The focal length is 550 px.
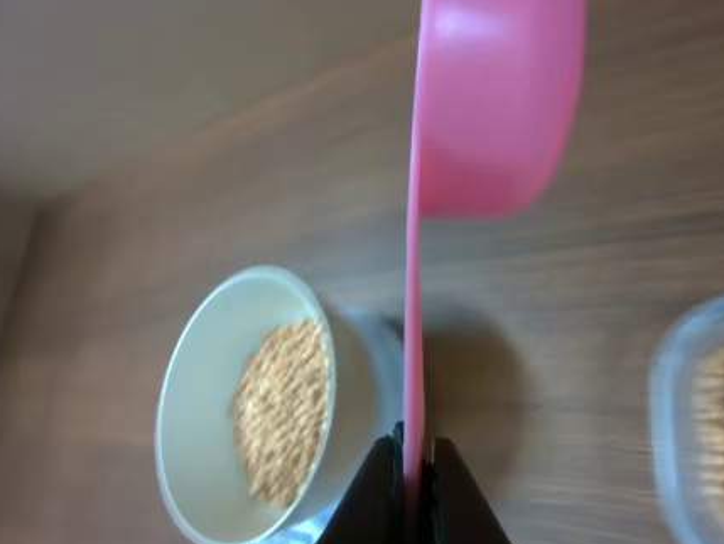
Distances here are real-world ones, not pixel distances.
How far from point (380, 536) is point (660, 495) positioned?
0.884 ft

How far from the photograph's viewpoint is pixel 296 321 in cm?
40.6

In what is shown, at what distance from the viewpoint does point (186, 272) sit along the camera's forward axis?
2.071 feet

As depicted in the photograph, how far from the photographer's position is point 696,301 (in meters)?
0.279

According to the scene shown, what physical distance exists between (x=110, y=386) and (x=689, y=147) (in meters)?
0.645

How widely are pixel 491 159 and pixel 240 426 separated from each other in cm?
35.7

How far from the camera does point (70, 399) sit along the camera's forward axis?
0.732 meters

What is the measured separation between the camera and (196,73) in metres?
0.590

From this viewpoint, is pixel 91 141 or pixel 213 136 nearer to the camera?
pixel 213 136

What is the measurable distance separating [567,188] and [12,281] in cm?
96.6

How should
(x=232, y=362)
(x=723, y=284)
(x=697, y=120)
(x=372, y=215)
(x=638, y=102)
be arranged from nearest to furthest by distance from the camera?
1. (x=723, y=284)
2. (x=697, y=120)
3. (x=638, y=102)
4. (x=232, y=362)
5. (x=372, y=215)

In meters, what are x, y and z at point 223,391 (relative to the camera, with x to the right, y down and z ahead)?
(-0.103, 0.090, 0.426)

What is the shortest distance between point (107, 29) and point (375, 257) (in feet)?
1.135

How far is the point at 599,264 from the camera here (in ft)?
1.052

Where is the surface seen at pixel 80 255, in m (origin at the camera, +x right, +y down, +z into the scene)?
(-0.409, -0.024, 0.841)

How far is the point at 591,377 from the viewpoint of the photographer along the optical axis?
1.005 ft

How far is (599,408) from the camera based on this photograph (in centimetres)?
29.8

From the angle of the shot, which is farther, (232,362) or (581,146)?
(232,362)

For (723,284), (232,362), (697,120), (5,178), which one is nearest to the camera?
(723,284)

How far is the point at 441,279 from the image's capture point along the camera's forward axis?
397 mm

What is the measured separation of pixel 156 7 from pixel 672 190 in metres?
0.456

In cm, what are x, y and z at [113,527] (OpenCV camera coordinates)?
(-25.0, 26.0, 58.5)
